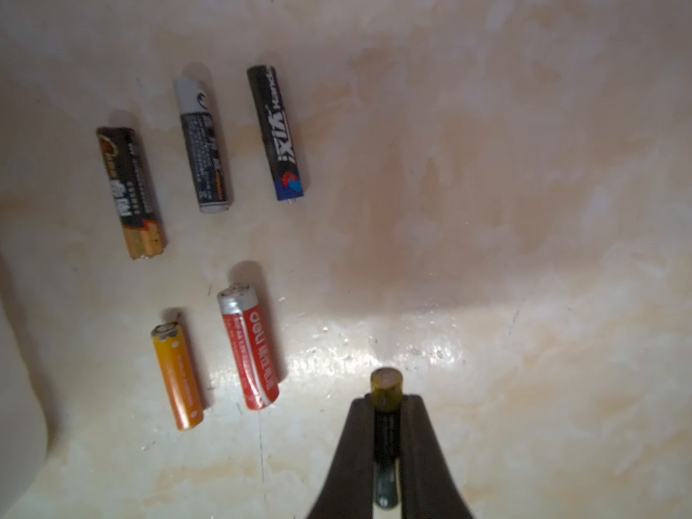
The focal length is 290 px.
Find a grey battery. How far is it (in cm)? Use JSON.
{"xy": [192, 100], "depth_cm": 10.0}
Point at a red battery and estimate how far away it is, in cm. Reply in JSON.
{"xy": [241, 310], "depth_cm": 11.4}
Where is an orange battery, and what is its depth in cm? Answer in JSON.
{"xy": [169, 337], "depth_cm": 11.8}
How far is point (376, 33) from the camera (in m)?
0.106
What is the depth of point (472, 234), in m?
0.124
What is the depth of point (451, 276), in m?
0.127
